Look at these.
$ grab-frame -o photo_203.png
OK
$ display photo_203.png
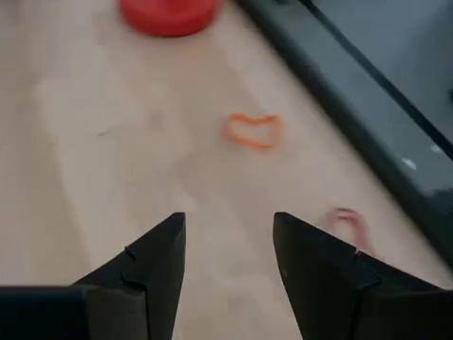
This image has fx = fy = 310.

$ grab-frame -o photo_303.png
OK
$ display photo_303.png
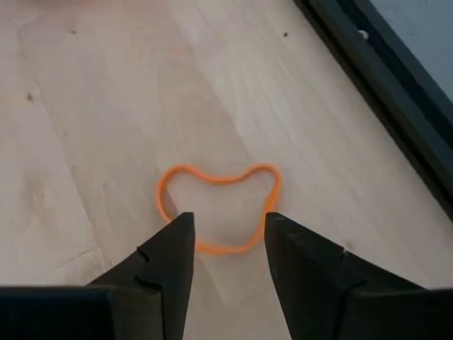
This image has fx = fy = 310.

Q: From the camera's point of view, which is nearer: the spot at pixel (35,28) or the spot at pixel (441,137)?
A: The spot at pixel (441,137).
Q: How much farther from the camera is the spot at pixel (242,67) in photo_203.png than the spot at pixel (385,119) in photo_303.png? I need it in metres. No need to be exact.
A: 0.24 metres.
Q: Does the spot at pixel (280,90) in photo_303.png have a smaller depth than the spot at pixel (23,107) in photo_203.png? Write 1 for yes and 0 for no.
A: 1
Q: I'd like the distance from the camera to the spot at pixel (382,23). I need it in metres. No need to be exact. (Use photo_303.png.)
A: Around 0.15 metres.
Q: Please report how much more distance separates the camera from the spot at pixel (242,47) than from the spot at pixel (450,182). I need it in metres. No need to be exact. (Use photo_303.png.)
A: Around 0.03 metres.
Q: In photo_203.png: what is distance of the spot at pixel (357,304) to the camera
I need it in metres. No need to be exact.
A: Around 0.06 metres.
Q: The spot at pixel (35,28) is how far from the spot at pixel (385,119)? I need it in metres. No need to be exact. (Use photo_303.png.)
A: Around 0.22 metres.
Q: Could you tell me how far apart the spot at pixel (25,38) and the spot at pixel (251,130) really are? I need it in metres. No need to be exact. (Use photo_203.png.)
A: Around 0.31 metres.
